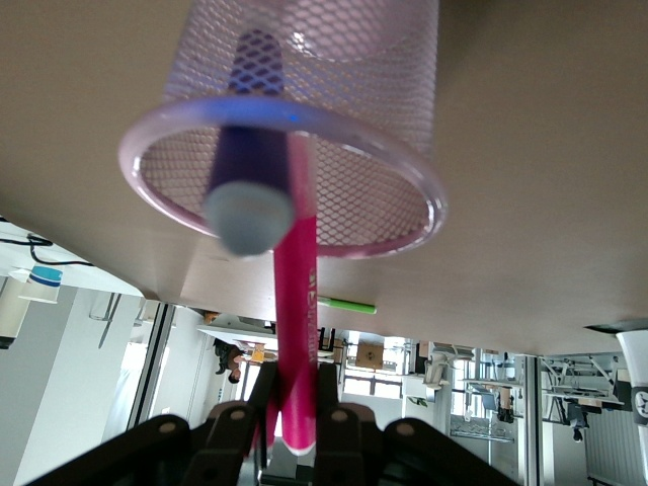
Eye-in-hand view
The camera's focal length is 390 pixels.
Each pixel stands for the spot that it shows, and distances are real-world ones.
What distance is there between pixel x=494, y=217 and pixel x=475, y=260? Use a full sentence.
The distance separating pixel x=494, y=217 and pixel x=475, y=260 is roughly 11.8 centimetres.
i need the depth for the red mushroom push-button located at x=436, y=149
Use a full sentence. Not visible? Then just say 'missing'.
missing
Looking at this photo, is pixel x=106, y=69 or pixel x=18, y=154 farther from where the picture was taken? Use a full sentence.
Depth comparison of pixel x=106, y=69 and pixel x=18, y=154: the farther is pixel x=18, y=154.
